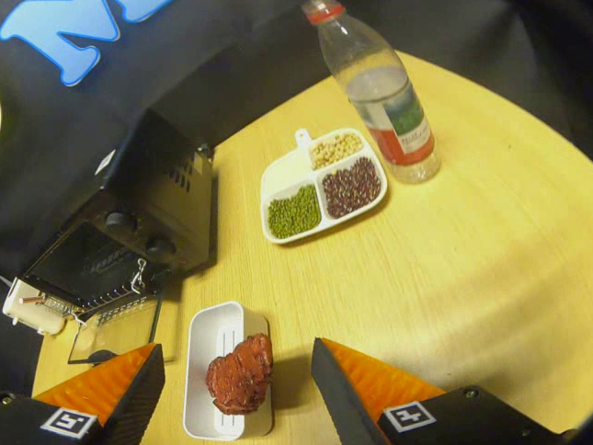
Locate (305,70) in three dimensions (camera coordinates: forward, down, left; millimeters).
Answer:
(512, -336, -34)

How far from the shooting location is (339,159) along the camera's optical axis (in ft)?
1.184

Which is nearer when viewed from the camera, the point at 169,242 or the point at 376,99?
the point at 376,99

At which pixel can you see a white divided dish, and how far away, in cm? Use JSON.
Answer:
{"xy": [275, 183], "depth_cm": 39.7}

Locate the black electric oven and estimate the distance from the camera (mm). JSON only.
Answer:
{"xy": [142, 222], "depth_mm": 313}

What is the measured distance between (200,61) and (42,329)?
806mm

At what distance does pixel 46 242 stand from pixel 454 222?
0.510m

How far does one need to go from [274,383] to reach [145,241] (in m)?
0.243

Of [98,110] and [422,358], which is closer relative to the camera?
[422,358]

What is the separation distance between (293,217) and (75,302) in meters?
0.411

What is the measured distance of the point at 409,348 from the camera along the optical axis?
21.0 centimetres

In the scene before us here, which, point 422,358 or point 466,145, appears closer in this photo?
point 422,358

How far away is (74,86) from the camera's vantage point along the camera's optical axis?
42.0 cm

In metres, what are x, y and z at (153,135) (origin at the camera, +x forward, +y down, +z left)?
(0.390, -0.152, 0.209)

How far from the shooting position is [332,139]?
15.23 inches

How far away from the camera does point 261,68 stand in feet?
1.625

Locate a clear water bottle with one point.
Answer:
[377,94]

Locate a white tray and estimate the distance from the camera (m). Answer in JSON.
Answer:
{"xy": [209, 342], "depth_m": 0.276}

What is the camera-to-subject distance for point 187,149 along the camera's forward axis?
0.469 m

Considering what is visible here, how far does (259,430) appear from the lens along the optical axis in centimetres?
19.3

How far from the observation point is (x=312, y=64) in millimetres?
504
